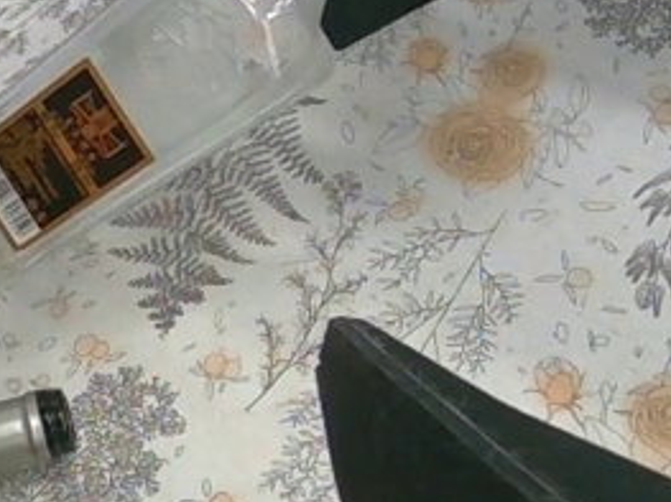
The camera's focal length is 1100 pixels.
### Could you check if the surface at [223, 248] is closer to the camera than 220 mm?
no

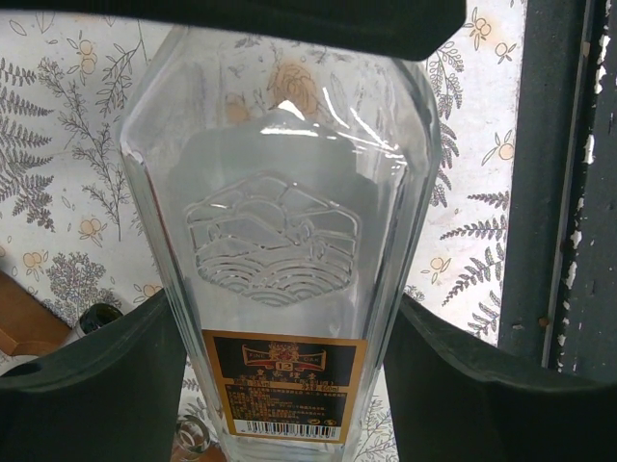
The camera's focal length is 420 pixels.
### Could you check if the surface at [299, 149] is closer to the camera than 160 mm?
yes

